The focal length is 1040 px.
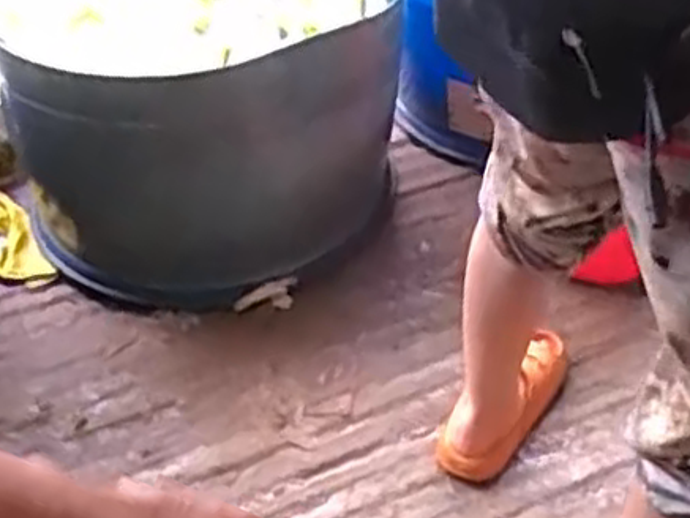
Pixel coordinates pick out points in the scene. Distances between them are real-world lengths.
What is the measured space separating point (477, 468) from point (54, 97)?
2.235 ft

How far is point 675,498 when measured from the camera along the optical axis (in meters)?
0.868

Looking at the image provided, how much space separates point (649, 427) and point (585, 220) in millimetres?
193

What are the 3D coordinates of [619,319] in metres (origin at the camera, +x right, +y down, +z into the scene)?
(0.378, 0.084, 1.415)

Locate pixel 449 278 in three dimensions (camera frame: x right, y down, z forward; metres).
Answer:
(0.151, 0.029, 1.500)

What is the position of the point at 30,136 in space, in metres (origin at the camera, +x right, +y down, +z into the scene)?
(-0.401, -0.157, 1.359)

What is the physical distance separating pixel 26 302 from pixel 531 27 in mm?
1092

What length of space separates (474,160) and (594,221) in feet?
2.316

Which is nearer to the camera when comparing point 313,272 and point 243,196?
point 243,196

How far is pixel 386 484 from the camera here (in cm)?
127.9

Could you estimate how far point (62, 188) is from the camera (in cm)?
142.0

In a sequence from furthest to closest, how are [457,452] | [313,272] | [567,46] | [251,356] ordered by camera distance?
1. [313,272]
2. [251,356]
3. [457,452]
4. [567,46]

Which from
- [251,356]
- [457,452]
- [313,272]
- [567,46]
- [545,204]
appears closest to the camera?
[567,46]

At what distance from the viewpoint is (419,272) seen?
1521 millimetres

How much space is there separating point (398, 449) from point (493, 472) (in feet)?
0.393

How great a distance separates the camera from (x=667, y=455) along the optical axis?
858 millimetres

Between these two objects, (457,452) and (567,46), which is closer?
(567,46)

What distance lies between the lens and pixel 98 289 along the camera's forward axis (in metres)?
1.503

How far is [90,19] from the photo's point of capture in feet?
4.856

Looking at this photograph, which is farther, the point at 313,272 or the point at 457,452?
the point at 313,272

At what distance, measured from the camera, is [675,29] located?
0.520m

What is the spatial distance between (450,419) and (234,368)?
29.9 cm

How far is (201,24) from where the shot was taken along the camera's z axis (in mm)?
1368
